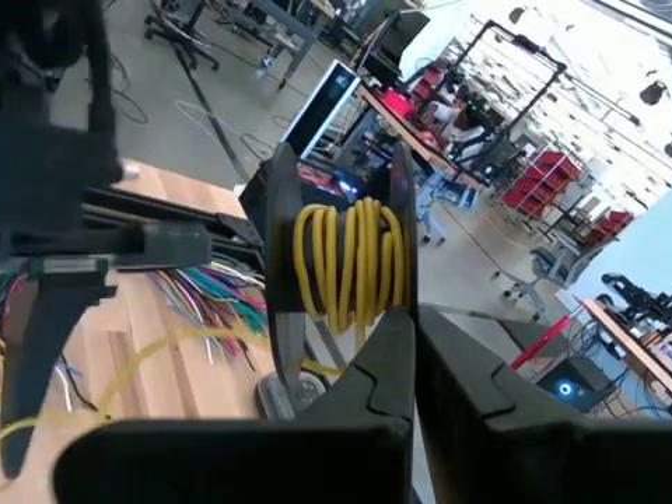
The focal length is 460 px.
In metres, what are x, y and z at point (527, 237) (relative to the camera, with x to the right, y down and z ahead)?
(2.054, -0.158, 4.715)

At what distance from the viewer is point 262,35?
4.63 m

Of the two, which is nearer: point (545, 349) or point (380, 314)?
point (380, 314)

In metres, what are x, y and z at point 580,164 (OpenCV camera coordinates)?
(2.514, -0.899, 4.465)

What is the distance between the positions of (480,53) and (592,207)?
1.98 metres

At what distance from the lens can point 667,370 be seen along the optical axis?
2.35 meters

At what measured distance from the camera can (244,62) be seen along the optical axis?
4.59 metres

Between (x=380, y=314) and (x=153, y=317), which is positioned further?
(x=153, y=317)

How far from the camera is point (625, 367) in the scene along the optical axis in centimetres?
259.7

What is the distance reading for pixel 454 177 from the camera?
323.9cm

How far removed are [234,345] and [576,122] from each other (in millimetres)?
4907

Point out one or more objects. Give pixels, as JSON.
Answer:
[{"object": "yellow cord", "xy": [352, 261]}]

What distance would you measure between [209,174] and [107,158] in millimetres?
2603

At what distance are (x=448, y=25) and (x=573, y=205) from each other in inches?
87.46

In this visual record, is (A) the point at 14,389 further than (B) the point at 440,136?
No

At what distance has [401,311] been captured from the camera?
9.7 cm

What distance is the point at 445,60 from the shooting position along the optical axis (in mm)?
3714

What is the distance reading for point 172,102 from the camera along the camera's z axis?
3.05m
